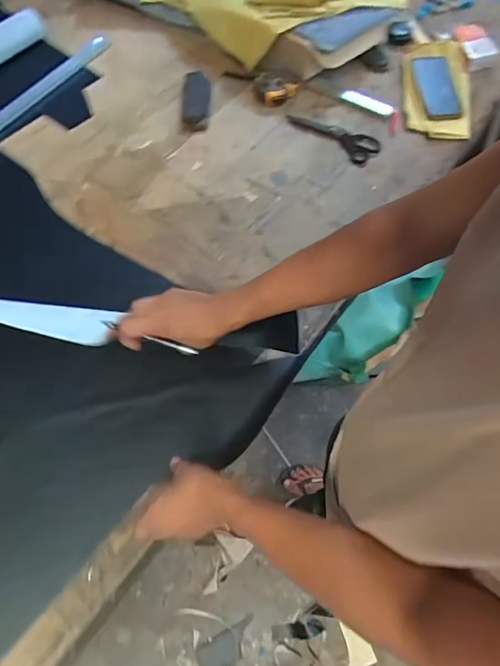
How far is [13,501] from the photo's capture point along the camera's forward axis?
0.60m

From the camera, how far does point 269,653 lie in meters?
1.28

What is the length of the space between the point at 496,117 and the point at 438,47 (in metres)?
0.20

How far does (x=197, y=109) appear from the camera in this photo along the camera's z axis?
2.919 feet

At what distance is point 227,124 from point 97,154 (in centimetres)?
27.0

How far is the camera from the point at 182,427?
653 mm

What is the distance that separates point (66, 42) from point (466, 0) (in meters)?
0.94

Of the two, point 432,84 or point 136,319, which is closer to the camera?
point 136,319

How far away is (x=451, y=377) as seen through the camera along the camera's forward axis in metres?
0.32

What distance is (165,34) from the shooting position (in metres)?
1.00

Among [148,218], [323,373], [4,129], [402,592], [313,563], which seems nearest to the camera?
[402,592]

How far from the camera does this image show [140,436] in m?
0.65

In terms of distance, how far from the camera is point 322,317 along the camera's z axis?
72.4cm

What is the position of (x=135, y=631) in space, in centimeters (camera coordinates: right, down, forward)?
(-32.8, 85.9, 128.1)

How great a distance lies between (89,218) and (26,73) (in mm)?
511

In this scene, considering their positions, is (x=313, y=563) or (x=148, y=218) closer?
(x=313, y=563)

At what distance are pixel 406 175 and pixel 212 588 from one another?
1.26 metres

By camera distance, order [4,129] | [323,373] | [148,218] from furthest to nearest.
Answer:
1. [323,373]
2. [4,129]
3. [148,218]

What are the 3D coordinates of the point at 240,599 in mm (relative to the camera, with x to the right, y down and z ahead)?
(-30, 800, 1334)

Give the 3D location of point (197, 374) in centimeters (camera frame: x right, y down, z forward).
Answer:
(-7.9, 6.3, 66.8)

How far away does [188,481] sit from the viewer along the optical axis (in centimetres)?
53.5

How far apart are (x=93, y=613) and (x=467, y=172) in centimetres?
66.4

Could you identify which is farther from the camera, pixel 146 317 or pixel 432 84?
pixel 432 84
